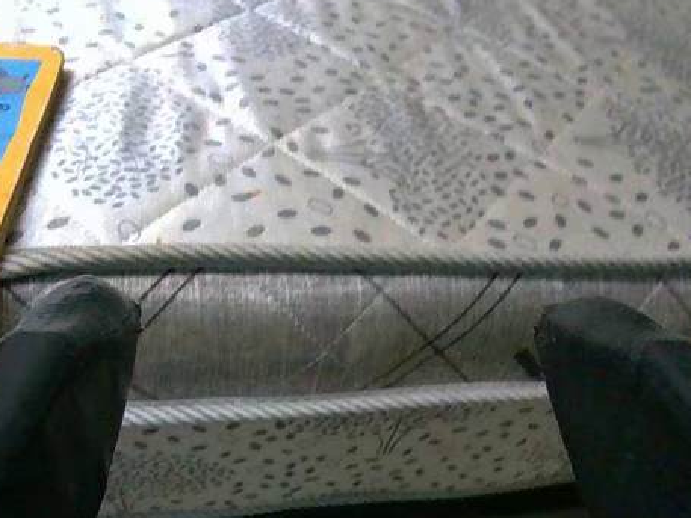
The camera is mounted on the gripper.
[INFO] the spot at x=260, y=367 depth from viewpoint: 256 mm
[INFO] the spot at x=220, y=50–the spot at x=415, y=361 distance: 204 mm
[INFO] the spot at x=325, y=349 depth estimate: 259 mm
[INFO] front-most of the spot at x=220, y=50, the spot at x=513, y=334: the spot at x=513, y=334
